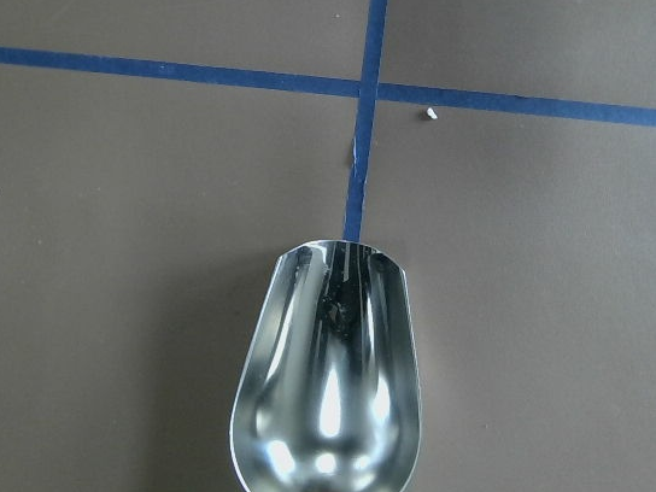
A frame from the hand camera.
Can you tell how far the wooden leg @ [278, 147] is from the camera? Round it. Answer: The camera can't see the wooden leg from here.
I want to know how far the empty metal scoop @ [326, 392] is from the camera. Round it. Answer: approximately 0.30 m
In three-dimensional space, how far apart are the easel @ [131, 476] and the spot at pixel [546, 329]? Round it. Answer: I can't see the easel here.
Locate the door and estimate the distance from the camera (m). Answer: I don't see the door anywhere in the frame.
